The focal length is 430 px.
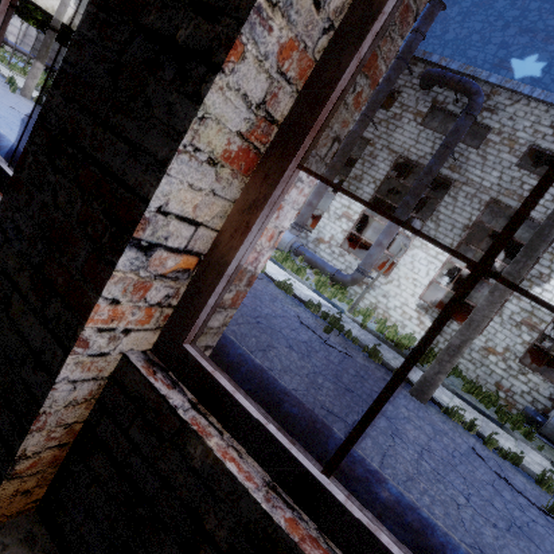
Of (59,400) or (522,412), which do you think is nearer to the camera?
(59,400)

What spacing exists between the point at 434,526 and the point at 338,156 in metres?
19.5

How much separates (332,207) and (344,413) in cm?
1583

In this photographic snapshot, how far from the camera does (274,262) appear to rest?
17732 millimetres

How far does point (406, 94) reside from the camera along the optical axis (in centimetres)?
2101

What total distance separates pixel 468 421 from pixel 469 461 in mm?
3256

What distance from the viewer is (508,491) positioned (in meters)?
8.70

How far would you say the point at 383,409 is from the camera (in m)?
8.82

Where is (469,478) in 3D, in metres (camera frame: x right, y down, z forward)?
(3.50, 3.69, 8.11)

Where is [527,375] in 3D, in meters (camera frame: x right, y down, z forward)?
(9.78, 3.91, 17.68)

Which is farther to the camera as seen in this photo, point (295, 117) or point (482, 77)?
point (482, 77)

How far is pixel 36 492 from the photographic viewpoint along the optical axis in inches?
54.6

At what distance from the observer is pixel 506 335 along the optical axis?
1815 cm

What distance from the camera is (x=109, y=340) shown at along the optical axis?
48.7 inches

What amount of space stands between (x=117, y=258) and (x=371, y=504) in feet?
8.37

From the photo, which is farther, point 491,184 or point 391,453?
point 491,184

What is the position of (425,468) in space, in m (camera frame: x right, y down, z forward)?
(2.43, 3.18, 7.28)

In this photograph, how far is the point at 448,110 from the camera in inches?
794

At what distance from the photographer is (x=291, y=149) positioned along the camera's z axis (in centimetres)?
126

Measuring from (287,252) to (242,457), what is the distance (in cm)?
1905

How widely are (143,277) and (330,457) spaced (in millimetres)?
2342

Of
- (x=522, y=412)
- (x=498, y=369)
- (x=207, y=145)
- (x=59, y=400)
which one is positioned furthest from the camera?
(x=498, y=369)

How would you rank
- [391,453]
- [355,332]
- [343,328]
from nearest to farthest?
1. [391,453]
2. [343,328]
3. [355,332]
